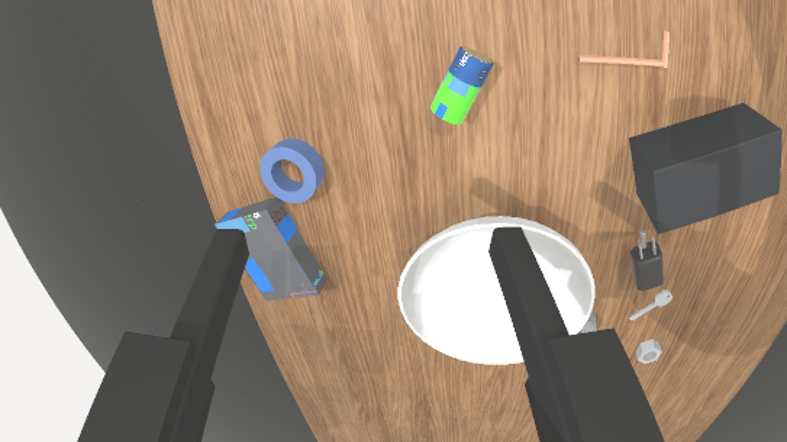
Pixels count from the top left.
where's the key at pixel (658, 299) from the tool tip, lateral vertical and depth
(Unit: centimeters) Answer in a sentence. Move the gripper 28.8 centimetres to the right, 16.6 centimetres down and 8.9 centimetres forward.
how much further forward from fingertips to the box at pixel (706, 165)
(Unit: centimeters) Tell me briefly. 5.8 centimetres forward.
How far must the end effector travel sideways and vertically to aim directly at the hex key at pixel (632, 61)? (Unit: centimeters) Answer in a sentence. The offset is 18.7 centimetres to the right and 4.8 centimetres up.
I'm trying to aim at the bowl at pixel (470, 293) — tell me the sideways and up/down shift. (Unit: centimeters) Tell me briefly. You'd go 10.0 centimetres to the right and 18.9 centimetres down.
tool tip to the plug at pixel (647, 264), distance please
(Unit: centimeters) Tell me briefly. Estimated at 27.3 centimetres.
